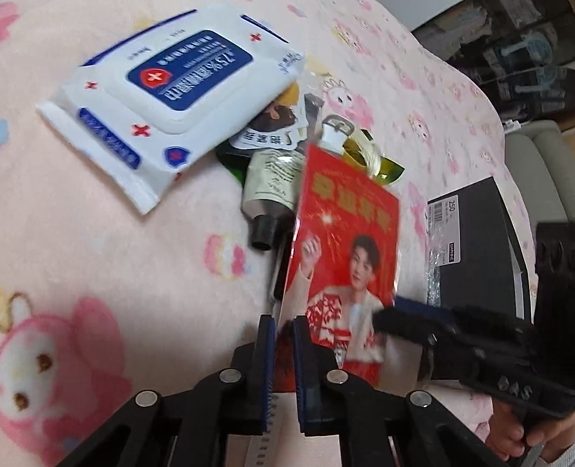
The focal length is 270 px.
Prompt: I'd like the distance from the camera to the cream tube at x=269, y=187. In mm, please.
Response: 147

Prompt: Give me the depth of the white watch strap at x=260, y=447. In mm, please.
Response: 109

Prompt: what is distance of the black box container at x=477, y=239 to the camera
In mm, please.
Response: 251

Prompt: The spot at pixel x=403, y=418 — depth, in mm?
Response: 57

